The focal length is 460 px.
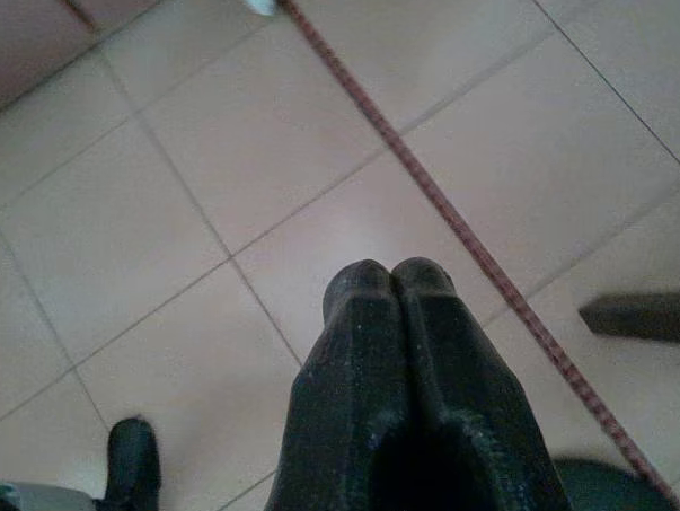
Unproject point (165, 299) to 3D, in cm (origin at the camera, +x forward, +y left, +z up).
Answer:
(70.3, 27.3, -6.8)

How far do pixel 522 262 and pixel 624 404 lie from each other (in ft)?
0.79

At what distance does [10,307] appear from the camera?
72.9cm

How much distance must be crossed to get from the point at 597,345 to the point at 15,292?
90.1 centimetres

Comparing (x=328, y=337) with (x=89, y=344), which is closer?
(x=328, y=337)

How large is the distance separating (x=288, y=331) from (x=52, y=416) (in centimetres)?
38.7

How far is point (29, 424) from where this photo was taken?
0.69 m

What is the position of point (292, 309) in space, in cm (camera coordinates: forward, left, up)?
(68.3, 7.2, -8.1)

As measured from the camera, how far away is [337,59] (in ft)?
2.38

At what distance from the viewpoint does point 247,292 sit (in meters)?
0.69

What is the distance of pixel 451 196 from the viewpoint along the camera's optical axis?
68.3 cm

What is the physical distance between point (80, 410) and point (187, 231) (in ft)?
1.04

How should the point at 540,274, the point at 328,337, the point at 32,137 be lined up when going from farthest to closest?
the point at 32,137 → the point at 540,274 → the point at 328,337

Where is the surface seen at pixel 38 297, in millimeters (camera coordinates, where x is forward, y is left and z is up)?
(720, 481, -66)

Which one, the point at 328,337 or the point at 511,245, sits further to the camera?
the point at 511,245

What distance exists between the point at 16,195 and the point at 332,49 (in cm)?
58.3

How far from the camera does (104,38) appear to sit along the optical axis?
2.581ft

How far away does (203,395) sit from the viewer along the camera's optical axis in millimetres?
677

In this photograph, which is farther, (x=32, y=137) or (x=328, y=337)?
(x=32, y=137)

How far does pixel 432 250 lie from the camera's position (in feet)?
2.22

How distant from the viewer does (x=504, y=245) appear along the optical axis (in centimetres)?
66.7

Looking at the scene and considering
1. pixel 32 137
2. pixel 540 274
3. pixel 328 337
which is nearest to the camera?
pixel 328 337

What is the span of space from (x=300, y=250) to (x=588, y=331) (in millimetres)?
435
